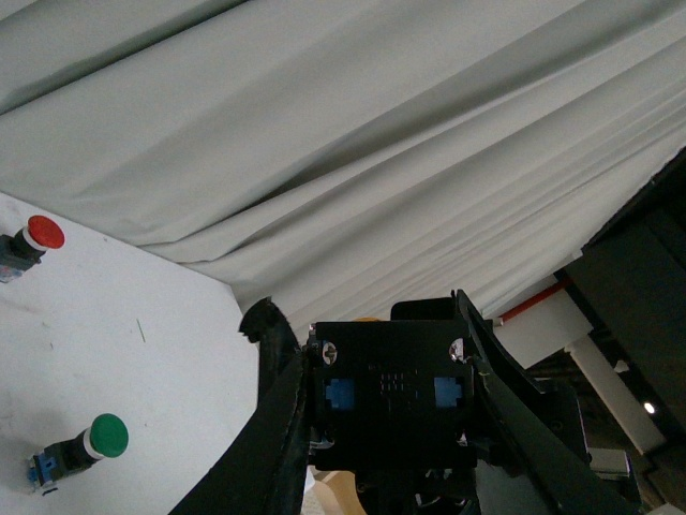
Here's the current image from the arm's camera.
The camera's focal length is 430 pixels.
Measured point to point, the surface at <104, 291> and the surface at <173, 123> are 0.250 meters apart.
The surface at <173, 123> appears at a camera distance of 0.482 meters.
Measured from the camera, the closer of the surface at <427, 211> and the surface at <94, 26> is the surface at <94, 26>.
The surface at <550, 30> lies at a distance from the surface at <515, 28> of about 0.110 meters.
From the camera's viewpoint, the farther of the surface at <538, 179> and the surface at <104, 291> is the surface at <538, 179>.
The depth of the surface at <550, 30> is 0.650 meters.
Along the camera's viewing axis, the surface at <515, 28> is 0.585 meters out.
